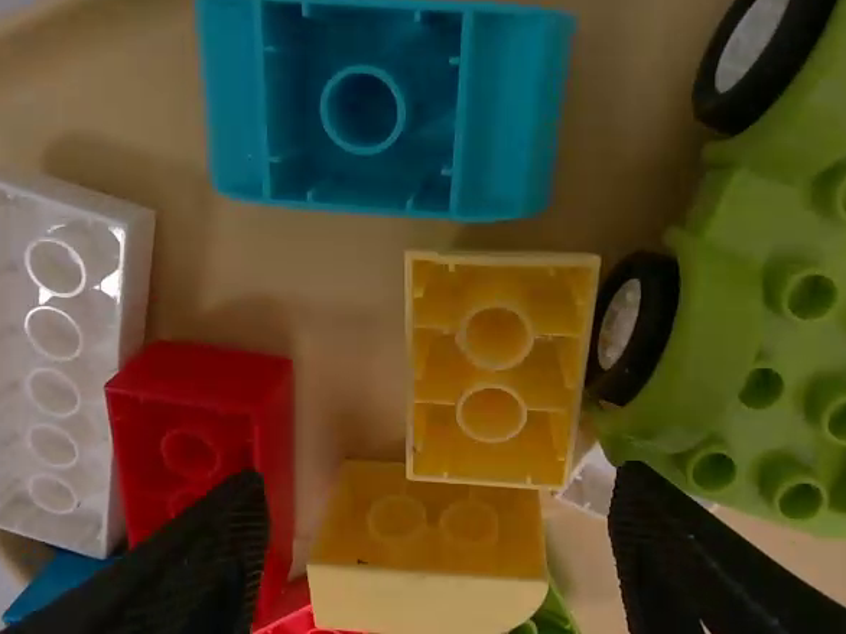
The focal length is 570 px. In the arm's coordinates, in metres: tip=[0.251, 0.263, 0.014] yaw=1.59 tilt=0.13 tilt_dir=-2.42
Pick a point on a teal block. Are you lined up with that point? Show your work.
Teal block: pixel (384, 103)
Spot straight below the gripper: (448, 439)
Error right in the image: about -0.011 m
Error up in the image: about 0.062 m
Image right, in the arm's axes = (cos(yaw), sin(yaw)) = (cos(1.59), sin(1.59)) = (-0.019, 1.000)
Image up, in the arm's axes = (-sin(yaw), cos(yaw)) = (-1.000, -0.019)
Move = error right * image right + error up * image up = -0.011 * (-0.019, 1.000) + 0.062 * (-1.000, -0.019) = (-0.062, -0.012) m
New position = tip + move = (0.251, 0.263) + (-0.062, -0.012) = (0.189, 0.251) m
Length of the move = sqrt((-0.062)^2 + (-0.012)^2) = 0.063 m
Lined up (within 0.02 m)? 0.063 >= 0.02, so no
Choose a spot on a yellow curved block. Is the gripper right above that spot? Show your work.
Yellow curved block: pixel (429, 555)
Spot straight below the gripper: (448, 439)
Error right in the image: about -0.005 m
Error up in the image: about -0.027 m
Image right, in the arm's axes = (cos(yaw), sin(yaw)) = (cos(1.59), sin(1.59)) = (-0.019, 1.000)
Image up, in the arm's axes = (-sin(yaw), cos(yaw)) = (-1.000, -0.019)
Move = error right * image right + error up * image up = -0.005 * (-0.019, 1.000) + (-0.027) * (-1.000, -0.019) = (0.027, -0.004) m
New position = tip + move = (0.251, 0.263) + (0.027, -0.004) = (0.278, 0.259) m
Length of the move = sqrt(0.027^2 + (-0.004)^2) = 0.027 m
Lined up (within 0.02 m)? 0.027 >= 0.02, so no
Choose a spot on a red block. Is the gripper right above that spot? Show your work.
Red block: pixel (202, 439)
Spot straight below the gripper: (448, 439)
Error right in the image: about -0.051 m
Error up in the image: about -0.003 m
Image right, in the arm's axes = (cos(yaw), sin(yaw)) = (cos(1.59), sin(1.59)) = (-0.019, 1.000)
Image up, in the arm's axes = (-sin(yaw), cos(yaw)) = (-1.000, -0.019)
Move = error right * image right + error up * image up = -0.051 * (-0.019, 1.000) + (-0.003) * (-1.000, -0.019) = (0.004, -0.051) m
New position = tip + move = (0.251, 0.263) + (0.004, -0.051) = (0.255, 0.212) m
Length of the move = sqrt(0.004^2 + (-0.051)^2) = 0.051 m
Lined up (within 0.02 m)? 0.051 >= 0.02, so no
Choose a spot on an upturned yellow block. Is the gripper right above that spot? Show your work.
Upturned yellow block: pixel (491, 371)
Spot straight below the gripper: (448, 439)
Error right in the image: about 0.007 m
Error up in the image: about 0.015 m
Image right, in the arm's axes = (cos(yaw), sin(yaw)) = (cos(1.59), sin(1.59)) = (-0.019, 1.000)
Image up, in the arm's axes = (-sin(yaw), cos(yaw)) = (-1.000, -0.019)
Move = error right * image right + error up * image up = 0.007 * (-0.019, 1.000) + 0.015 * (-1.000, -0.019) = (-0.015, 0.007) m
New position = tip + move = (0.251, 0.263) + (-0.015, 0.007) = (0.236, 0.270) m
Length of the move = sqrt((-0.015)^2 + 0.007^2) = 0.017 m
Lined up (within 0.02 m)? 0.017 < 0.02, so yes
